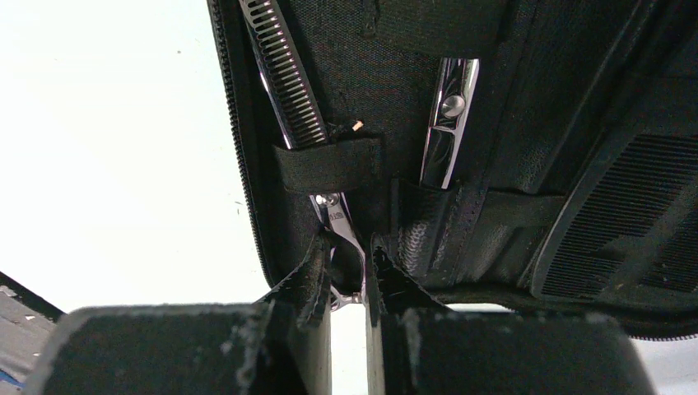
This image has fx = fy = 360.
- What distance is the strapped scissors seen at column 338, row 224 from the camera at? Give it in metres. Leave out the unit.
= 0.137
- What distance is the spot at pixel column 127, row 128 from the camera at? Give it in metres. Leave out the unit.
= 0.117
- What distance is the spot at pixel column 244, row 225 from the camera at? Give it in metres. Leave out the unit.
= 0.151
- What distance is the spot at pixel column 561, row 183 from the camera at? Give it in metres. Leave out the unit.
= 0.136
- What distance is the spot at pixel column 517, row 30 from the camera at? Give it in metres. Leave out the unit.
= 0.098
- What distance is the spot at pixel column 475, row 104 from the camera at? Give it in metres. Leave out the unit.
= 0.112
